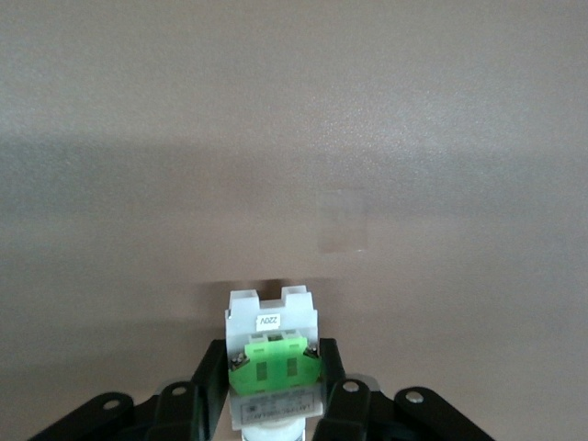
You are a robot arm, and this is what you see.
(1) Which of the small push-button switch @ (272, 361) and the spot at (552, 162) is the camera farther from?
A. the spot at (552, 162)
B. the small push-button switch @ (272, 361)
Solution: A
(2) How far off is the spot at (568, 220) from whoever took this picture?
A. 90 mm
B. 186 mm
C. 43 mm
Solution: B
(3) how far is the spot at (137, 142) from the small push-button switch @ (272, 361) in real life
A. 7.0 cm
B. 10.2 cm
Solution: B
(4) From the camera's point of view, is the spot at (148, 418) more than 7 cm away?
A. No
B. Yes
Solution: B
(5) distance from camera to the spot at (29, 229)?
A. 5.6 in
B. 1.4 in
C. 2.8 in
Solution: A
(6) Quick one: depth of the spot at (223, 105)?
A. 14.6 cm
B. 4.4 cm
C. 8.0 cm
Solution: A
